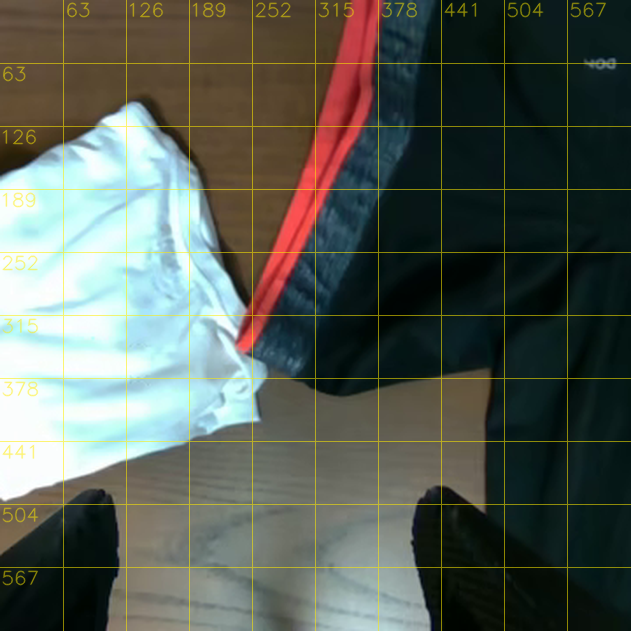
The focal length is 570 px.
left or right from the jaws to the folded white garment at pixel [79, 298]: left
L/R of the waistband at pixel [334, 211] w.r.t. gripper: right
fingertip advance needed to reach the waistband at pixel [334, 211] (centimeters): 34.6
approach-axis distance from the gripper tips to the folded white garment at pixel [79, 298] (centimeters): 26.8
